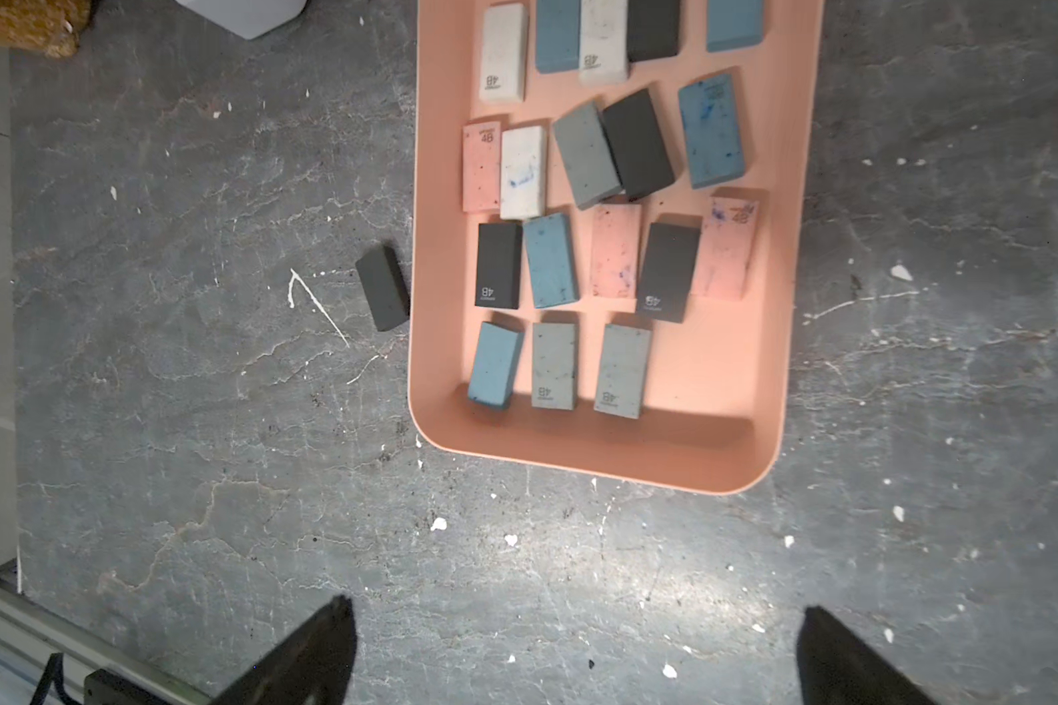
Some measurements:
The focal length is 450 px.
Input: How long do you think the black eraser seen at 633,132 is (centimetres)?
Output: Around 4.8 cm long.
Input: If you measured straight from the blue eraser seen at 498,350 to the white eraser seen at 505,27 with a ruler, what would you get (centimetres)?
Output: They're about 16.6 cm apart.
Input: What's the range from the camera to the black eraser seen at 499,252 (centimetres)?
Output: 25.9 cm, roughly.
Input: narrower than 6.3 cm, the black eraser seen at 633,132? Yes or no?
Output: Yes
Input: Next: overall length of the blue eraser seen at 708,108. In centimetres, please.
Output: That's around 4.9 cm.
